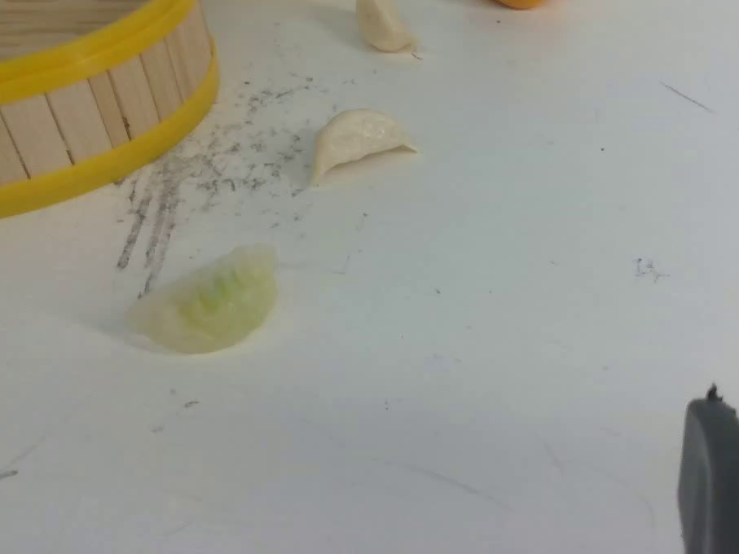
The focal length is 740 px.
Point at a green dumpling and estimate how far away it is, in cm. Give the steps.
Location: (211, 301)
Opposite edges: (150, 339), (276, 275)
Size in the image = sqrt((276 - 150)**2 + (339 - 275)**2) = 141 px
Actual size ~ 5.2 cm
Depth = focal length * actual size / size in the image = 740 * 5.2 / 141 = 27.3 cm
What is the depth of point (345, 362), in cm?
27.3
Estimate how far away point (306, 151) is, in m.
0.37
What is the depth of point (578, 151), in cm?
38.0
